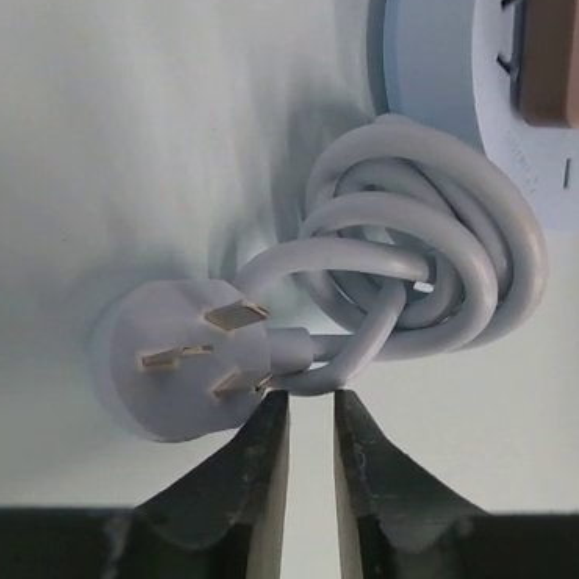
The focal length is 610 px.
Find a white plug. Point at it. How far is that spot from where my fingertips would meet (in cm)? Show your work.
Where the fingertips would meet: pixel (307, 401), depth ≈ 14.9 cm
White plug: pixel (187, 352), depth ≈ 13.0 cm
Ahead = object depth − fingertip depth = 13.0 − 14.9 = -1.9 cm
Right of the fingertips ≈ -2.5 cm
Down from the fingertips ≈ -1.2 cm
Total distance = √(ahead² + right² + down²) = √((-1.9)² + (-2.5)² + (-1.2)²) = 3.4 cm
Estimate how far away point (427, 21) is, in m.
0.137
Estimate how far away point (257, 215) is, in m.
0.149
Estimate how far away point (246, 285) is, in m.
0.141
